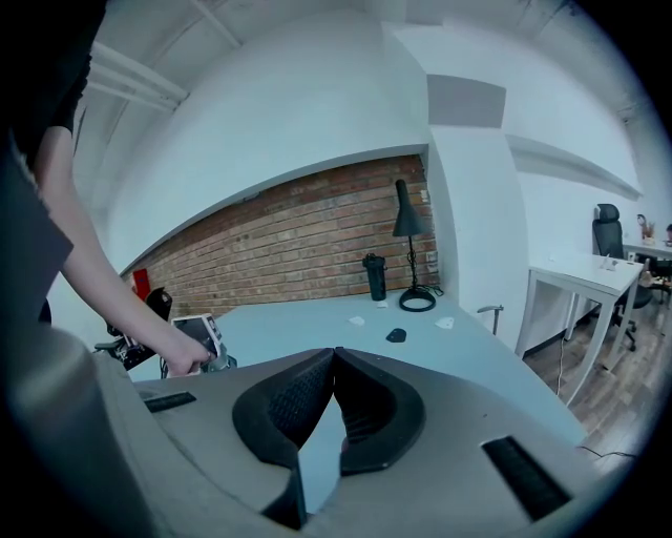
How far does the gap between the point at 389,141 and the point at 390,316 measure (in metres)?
0.712

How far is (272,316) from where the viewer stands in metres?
0.719

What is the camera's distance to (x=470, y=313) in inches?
21.31

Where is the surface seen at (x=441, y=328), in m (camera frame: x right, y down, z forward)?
(0.304, 0.176, 0.396)

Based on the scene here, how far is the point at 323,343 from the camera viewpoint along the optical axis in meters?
0.455

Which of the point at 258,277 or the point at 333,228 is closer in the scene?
the point at 333,228

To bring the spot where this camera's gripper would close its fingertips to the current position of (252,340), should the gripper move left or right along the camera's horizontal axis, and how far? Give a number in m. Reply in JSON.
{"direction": "left", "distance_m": 0.302}

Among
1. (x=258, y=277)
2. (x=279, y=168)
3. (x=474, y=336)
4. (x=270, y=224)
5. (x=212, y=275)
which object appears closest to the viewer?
(x=474, y=336)

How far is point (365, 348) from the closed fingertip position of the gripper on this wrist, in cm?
34.5

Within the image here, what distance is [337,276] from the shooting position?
0.836 meters

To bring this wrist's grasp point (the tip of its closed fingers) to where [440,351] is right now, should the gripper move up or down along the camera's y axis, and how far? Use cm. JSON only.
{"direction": "down", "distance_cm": 14.7}

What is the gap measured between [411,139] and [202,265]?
60.63 inches

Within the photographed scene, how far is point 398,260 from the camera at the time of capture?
76.4cm

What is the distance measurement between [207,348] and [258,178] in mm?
763

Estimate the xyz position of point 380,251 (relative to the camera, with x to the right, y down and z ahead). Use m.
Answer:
(0.220, -0.080, 0.774)

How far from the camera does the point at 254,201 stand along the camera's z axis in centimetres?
85.0

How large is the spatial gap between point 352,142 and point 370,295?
28.12 inches

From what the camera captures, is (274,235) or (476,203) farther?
(274,235)

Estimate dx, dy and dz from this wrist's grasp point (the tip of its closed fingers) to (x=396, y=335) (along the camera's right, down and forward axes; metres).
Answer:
(0.177, 0.141, 0.310)

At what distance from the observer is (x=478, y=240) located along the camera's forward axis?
497 mm

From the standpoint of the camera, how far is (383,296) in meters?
0.688

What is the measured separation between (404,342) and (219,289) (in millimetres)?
1220

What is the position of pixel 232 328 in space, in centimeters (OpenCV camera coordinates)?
(-48.1, 28.2, 63.6)

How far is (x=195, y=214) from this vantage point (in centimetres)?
80.4

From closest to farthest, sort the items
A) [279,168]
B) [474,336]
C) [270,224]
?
[474,336] → [279,168] → [270,224]

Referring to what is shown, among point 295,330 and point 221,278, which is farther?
point 221,278

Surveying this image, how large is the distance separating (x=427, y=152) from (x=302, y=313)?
0.927 metres
